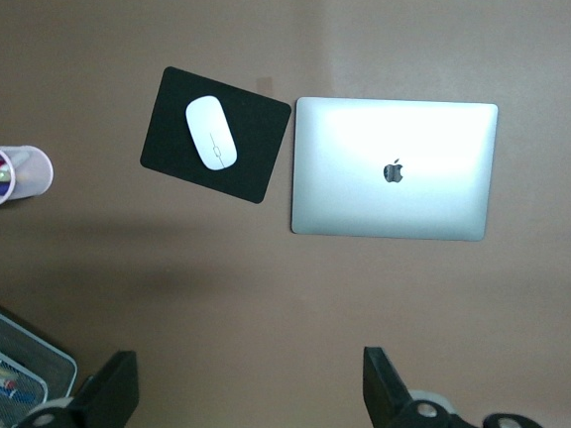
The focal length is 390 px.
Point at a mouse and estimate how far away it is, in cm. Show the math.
Location: (210, 133)
Endpoints: (199, 98), (222, 168)
Apparent span = sqrt((222 - 199)^2 + (168 - 98)^2) = 74 px
Physical span ≈ 11.1 cm
Distance = focal length * physical span / apparent span = 390 * 11.1 / 74 = 58.5 cm
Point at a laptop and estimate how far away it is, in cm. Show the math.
Location: (387, 168)
Endpoints: (294, 164), (491, 172)
Apparent span = sqrt((491 - 294)^2 + (172 - 164)^2) = 197 px
Physical span ≈ 30.1 cm
Distance = focal length * physical span / apparent span = 390 * 30.1 / 197 = 59.6 cm
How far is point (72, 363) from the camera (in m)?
0.624
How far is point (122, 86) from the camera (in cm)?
59.4
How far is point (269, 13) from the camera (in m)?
0.570
